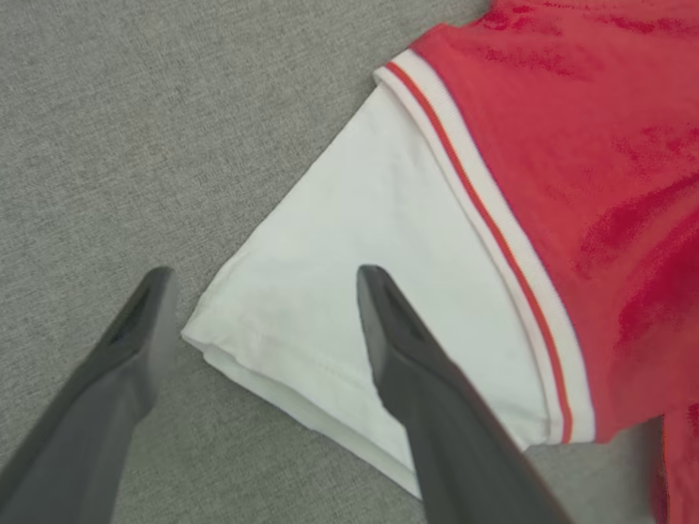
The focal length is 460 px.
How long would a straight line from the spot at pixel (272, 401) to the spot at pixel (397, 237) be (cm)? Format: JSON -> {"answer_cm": 7.7}
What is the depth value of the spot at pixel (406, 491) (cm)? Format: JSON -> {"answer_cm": 17.9}
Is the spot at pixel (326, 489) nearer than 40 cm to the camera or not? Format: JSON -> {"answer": true}
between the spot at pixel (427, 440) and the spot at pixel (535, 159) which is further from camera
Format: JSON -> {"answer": "spot at pixel (535, 159)"}
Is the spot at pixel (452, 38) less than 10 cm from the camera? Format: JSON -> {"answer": false}
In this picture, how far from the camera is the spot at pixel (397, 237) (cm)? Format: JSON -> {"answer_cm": 18.2}
